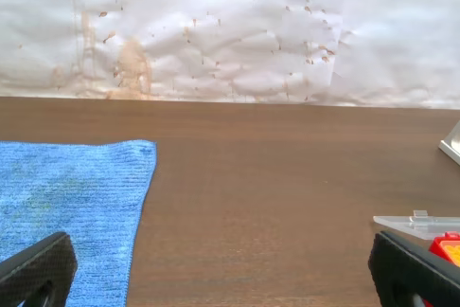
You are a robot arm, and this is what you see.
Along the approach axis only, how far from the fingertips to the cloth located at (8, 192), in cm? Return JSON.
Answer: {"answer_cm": 20.8}
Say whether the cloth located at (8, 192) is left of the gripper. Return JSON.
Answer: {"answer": true}
